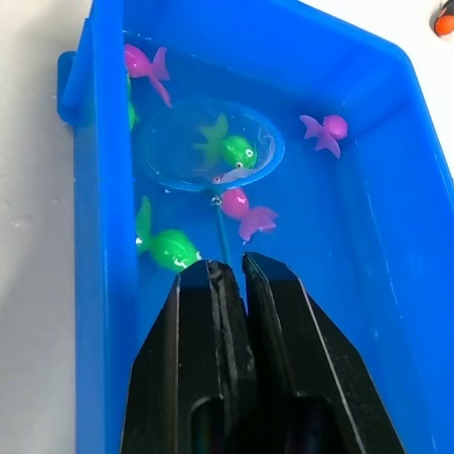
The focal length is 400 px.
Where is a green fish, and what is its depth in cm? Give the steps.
Pixel: (235, 151)
Edge pixels: (205, 127), (238, 168)
Apparent span = sqrt((238 - 205)^2 + (168 - 127)^2) = 53 px
Physical span: about 2.8 cm
Depth = focal length * physical span / apparent span = 400 * 2.8 / 53 = 21.1 cm
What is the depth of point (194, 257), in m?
0.18
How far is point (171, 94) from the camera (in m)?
0.21
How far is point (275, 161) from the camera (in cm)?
20.1
